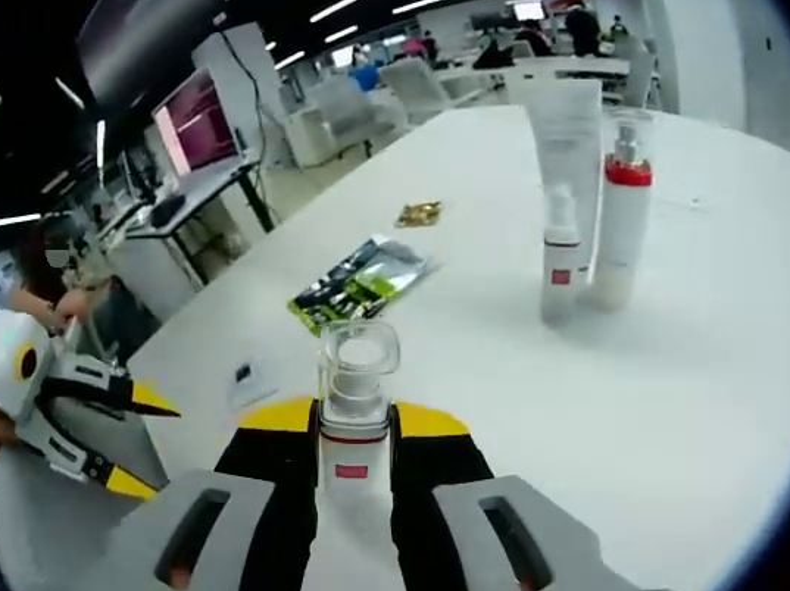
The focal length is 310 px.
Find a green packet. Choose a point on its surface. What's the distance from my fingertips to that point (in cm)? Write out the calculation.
Where the fingertips would meet: at (378, 386), depth ≈ 12.8 cm
Green packet: at (355, 285), depth ≈ 35.7 cm
Ahead = object depth − fingertip depth = 35.7 − 12.8 = 22.9 cm
Right of the fingertips ≈ -0.8 cm
Down from the fingertips ≈ -2.5 cm
Distance = √(ahead² + right² + down²) = √(22.9² + (-0.8)² + (-2.5)²) = 23.0 cm
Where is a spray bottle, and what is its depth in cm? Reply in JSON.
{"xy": [355, 405], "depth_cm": 9.8}
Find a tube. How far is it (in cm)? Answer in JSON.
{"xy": [568, 138], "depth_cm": 16.2}
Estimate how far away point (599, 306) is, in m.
0.210
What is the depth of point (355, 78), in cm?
249.1
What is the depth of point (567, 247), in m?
0.179
